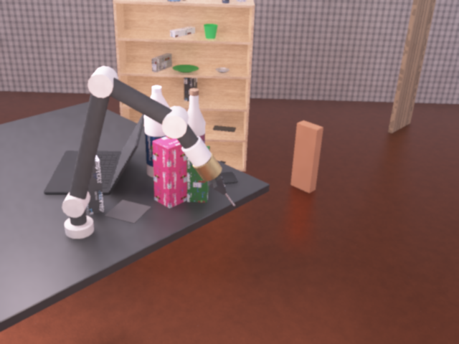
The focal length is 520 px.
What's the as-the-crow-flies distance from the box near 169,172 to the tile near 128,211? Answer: Estimated: 0.6 feet.
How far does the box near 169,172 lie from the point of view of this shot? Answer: Around 5.1 feet.
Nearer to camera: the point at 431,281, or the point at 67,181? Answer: The point at 67,181, I think.
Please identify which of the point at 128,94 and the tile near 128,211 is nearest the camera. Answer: Closer: the point at 128,94
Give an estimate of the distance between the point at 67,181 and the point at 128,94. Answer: About 1.9 feet.
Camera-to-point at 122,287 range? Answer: About 8.0 feet.
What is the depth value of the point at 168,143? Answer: Depth: 5.1 feet.
